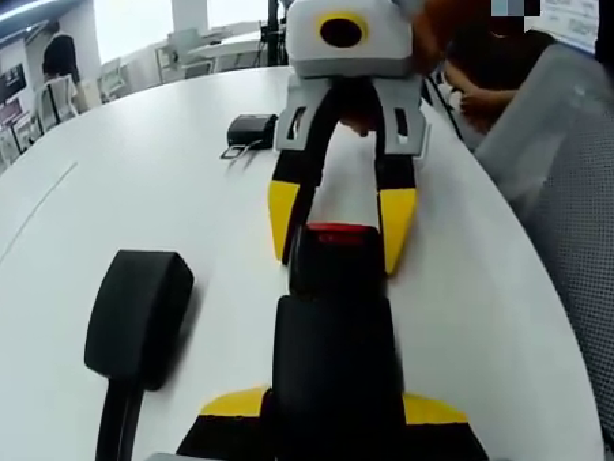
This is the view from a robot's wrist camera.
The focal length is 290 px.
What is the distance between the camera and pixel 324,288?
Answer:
13.6 centimeters
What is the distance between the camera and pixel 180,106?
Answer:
46.0 centimeters
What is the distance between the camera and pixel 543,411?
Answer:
9.1 centimeters
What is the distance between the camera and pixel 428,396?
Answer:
11.1 centimeters
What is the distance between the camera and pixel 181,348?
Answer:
13.6 centimeters
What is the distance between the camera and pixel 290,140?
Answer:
18.2 centimeters
